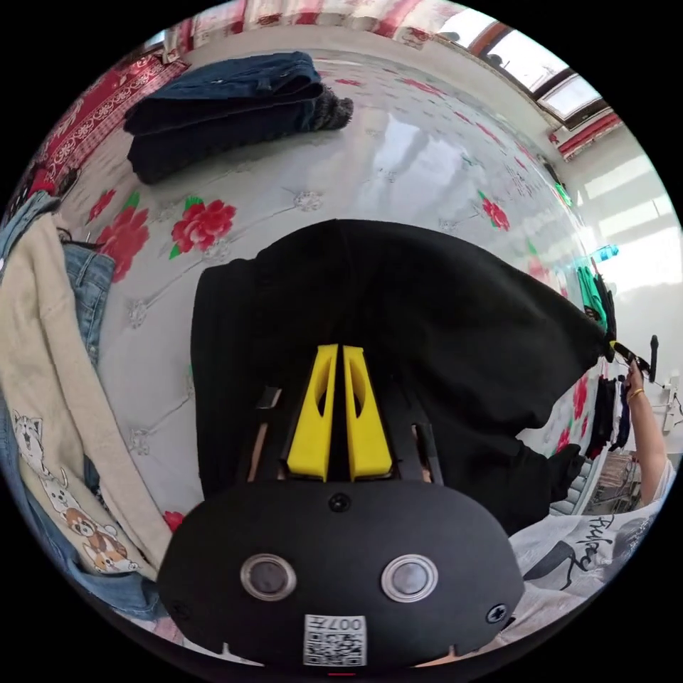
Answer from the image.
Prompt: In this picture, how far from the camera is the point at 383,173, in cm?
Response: I'd say 25.2 centimetres.

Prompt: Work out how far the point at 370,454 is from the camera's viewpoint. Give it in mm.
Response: I'd say 64 millimetres.

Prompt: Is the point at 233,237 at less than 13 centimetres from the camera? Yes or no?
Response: no

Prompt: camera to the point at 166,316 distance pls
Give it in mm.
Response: The depth is 178 millimetres.

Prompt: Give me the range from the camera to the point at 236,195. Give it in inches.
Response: Roughly 8.0 inches.

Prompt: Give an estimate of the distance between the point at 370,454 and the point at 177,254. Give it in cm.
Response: ~29.4 centimetres

